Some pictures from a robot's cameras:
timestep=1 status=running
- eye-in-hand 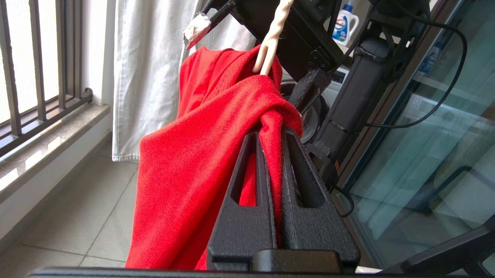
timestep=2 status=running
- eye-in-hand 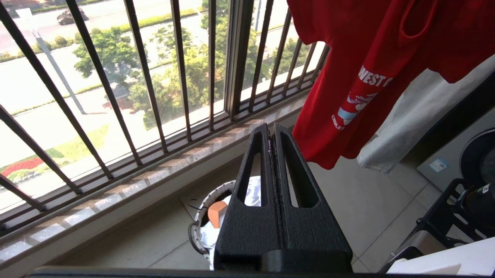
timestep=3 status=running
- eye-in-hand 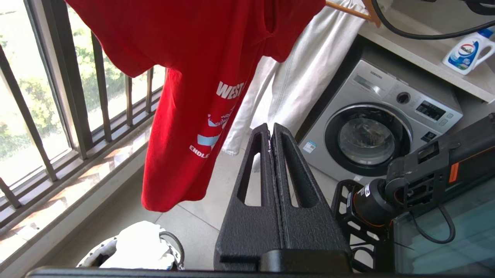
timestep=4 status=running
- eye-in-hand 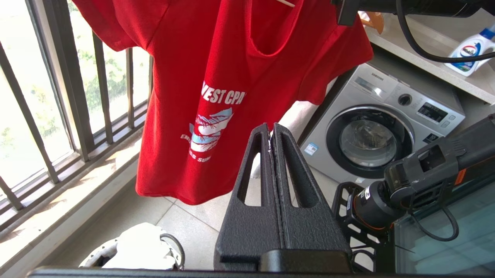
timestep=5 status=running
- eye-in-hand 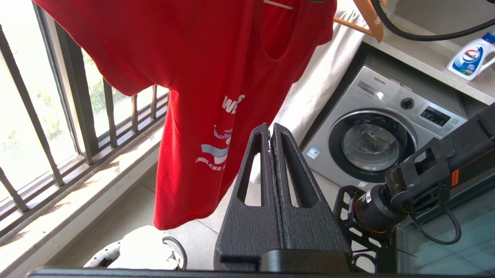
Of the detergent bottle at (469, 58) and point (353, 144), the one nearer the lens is the detergent bottle at (469, 58).
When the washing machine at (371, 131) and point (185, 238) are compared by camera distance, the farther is the washing machine at (371, 131).
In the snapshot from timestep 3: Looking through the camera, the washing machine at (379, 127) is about 142.5 centimeters away.
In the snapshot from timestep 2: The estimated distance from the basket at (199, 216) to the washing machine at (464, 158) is 139.4 centimeters.
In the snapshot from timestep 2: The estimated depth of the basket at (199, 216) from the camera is 103.7 centimeters.
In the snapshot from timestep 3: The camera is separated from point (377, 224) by 53.2 centimeters.
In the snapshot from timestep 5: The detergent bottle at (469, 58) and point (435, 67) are 15.5 centimeters apart.
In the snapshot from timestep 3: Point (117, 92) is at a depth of 107.5 centimeters.
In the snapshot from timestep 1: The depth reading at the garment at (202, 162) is 13.5 centimeters.
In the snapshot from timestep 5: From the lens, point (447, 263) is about 132.9 centimeters away.
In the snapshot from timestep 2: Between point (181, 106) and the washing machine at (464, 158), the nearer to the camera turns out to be point (181, 106).
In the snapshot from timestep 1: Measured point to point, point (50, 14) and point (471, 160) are 181.5 centimeters apart.
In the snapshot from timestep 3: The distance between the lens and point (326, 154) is 162.1 centimeters.
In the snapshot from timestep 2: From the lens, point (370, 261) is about 129.1 centimeters away.
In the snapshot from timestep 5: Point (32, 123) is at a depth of 70.6 centimeters.
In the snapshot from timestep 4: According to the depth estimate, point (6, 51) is 66.4 centimeters from the camera.
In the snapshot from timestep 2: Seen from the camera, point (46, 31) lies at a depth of 63.3 centimeters.
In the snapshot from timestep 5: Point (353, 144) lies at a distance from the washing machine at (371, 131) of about 12.5 centimeters.
